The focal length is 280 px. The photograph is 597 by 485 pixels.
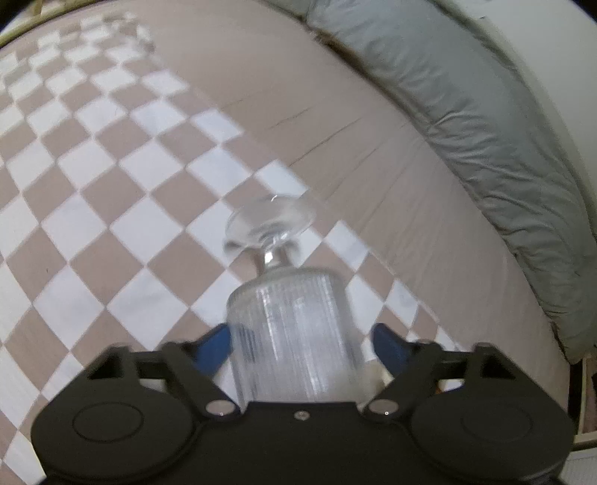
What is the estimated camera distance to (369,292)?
0.23 metres

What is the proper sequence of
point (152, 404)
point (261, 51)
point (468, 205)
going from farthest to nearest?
point (468, 205) → point (261, 51) → point (152, 404)

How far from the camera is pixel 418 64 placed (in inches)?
20.30

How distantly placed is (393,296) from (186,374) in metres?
0.21

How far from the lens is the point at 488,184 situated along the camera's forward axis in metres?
0.62

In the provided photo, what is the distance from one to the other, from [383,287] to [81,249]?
0.791 ft

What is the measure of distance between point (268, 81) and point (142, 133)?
0.30 m

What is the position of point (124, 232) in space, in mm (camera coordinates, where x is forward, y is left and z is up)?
(153, 118, 17)

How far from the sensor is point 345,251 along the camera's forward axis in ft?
0.77

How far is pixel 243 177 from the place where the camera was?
0.696 ft

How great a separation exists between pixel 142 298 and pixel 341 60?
699mm

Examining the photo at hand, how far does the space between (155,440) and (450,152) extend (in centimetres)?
77.1

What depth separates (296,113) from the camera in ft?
1.32

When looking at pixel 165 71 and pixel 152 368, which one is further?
pixel 165 71

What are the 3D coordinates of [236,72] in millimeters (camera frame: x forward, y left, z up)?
(367, 111, 301)

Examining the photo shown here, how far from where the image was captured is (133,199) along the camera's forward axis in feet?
0.53

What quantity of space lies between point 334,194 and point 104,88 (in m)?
0.32

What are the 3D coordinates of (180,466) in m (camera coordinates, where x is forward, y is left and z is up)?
(0.036, 0.023, -0.038)

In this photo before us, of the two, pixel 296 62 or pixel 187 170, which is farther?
pixel 296 62

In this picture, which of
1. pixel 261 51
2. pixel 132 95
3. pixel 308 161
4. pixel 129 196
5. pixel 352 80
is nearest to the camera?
pixel 129 196

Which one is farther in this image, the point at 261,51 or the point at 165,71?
the point at 261,51

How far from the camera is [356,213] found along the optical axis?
385 millimetres

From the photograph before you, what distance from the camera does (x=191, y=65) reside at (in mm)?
322
